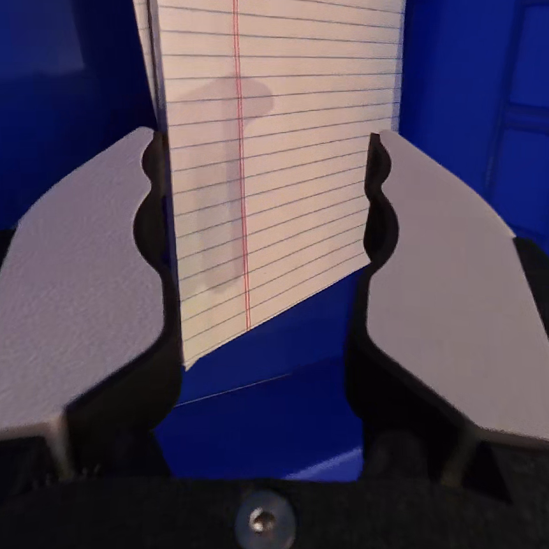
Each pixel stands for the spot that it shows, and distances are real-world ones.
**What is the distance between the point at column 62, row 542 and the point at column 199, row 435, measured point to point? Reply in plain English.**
That's roughly 15.7 cm.

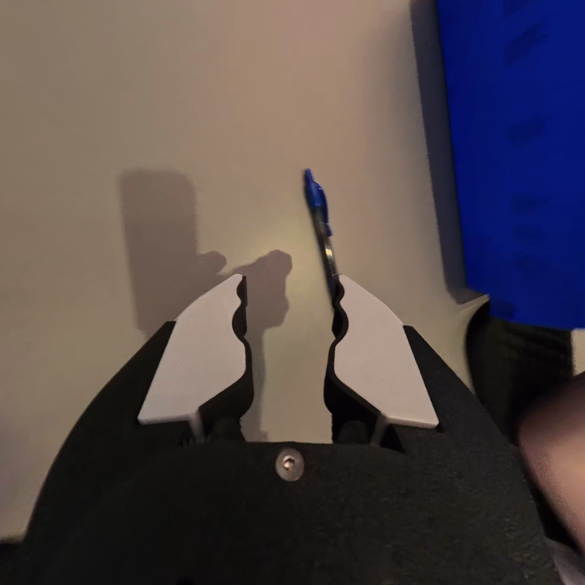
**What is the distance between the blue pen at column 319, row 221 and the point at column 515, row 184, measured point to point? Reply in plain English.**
That's roughly 14.3 cm.

